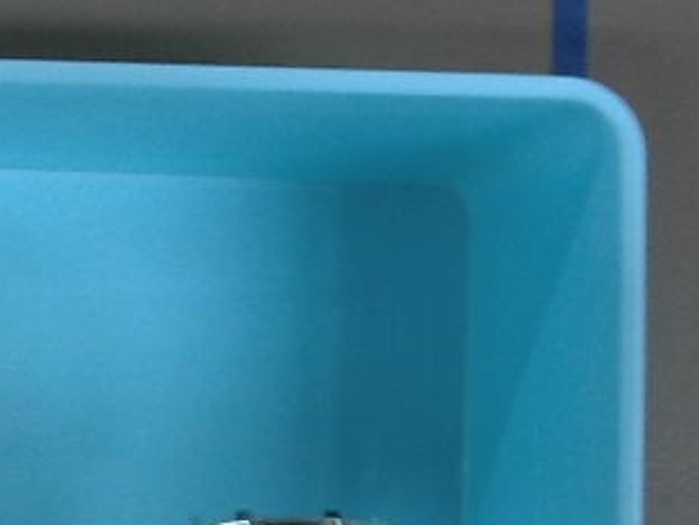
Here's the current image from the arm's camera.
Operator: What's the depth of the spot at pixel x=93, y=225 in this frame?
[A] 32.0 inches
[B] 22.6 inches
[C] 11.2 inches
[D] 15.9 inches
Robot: [C] 11.2 inches
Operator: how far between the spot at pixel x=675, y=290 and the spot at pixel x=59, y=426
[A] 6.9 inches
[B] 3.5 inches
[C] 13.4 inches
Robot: [A] 6.9 inches
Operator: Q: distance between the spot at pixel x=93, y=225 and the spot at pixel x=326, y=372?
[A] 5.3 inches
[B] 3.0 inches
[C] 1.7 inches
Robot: [B] 3.0 inches
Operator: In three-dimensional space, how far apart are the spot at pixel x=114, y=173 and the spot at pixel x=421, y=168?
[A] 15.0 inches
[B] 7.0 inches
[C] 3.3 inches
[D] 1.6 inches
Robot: [C] 3.3 inches
